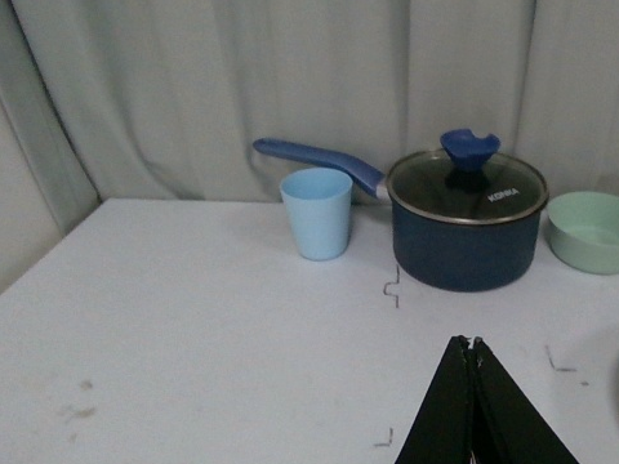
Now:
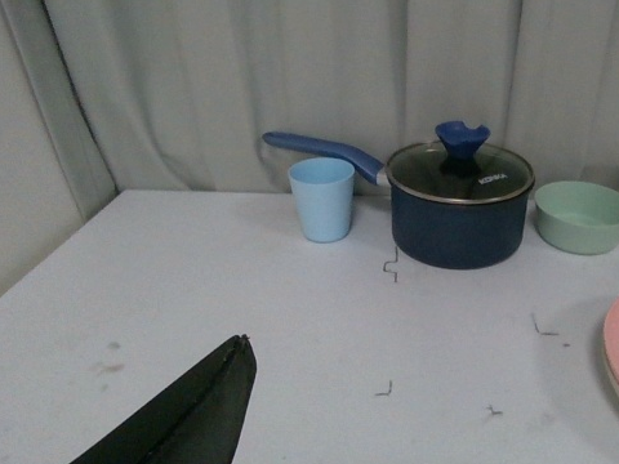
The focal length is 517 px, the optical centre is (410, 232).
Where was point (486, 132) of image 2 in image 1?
[496, 142]
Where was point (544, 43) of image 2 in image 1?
[561, 44]
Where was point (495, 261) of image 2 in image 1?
[505, 282]
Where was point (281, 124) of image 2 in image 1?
[273, 130]
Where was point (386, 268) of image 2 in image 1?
[386, 291]
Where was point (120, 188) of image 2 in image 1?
[103, 197]
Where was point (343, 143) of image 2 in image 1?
[340, 152]
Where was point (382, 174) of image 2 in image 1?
[382, 186]
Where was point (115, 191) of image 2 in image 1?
[97, 200]
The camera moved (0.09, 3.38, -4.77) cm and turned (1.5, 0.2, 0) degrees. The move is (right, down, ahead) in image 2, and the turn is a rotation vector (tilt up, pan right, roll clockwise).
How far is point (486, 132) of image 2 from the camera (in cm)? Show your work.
Same point in image 1: (496, 142)
Lens distortion: small
With the camera's turn undone = (496, 142) rotated by (-1.5, -0.2, 0) degrees = (494, 156)
Disparity in y = 156 - 132 = 24 px
Pixels from centre = 156 - 232 = -76 px
Depth = (focal length × move down - pixels from centre × move ahead) / disparity = (517 × 3.38 - (-76) × (-4.77)) / 24 = (1747.46 - 362.52) / 24 = 1384.94 / 24 = 57.7 cm
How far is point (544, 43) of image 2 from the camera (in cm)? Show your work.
Same point in image 1: (561, 44)
Lens distortion: small
With the camera's turn undone = (561, 44) rotated by (-1.5, -0.2, 0) degrees = (558, 59)
Disparity in y = 59 - 43 = 16 px
Pixels from centre = 59 - 232 = -173 px
Depth = (focal length × move down - pixels from centre × move ahead) / disparity = (517 × 3.38 - (-173) × (-4.77)) / 16 = (1747.46 - 825.21) / 16 = 922.25 / 16 = 57.6 cm
